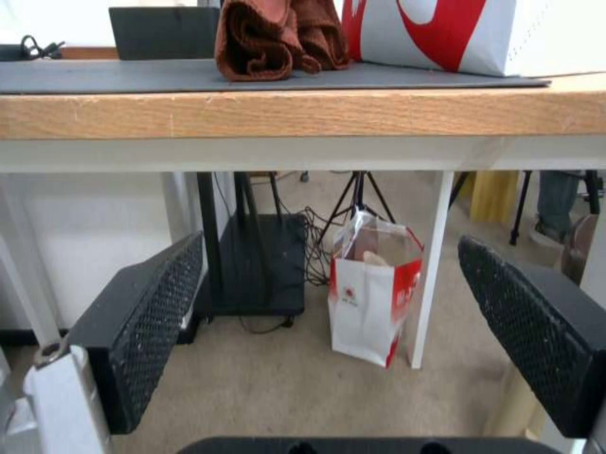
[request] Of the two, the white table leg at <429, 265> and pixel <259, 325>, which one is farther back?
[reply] pixel <259, 325>
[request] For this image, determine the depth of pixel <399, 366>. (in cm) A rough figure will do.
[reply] 107 centimeters
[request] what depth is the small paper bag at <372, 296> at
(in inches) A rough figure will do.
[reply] 39 inches
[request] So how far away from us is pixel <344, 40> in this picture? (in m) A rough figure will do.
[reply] 0.34 meters
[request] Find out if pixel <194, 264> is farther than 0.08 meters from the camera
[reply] yes
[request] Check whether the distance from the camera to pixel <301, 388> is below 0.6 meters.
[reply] no
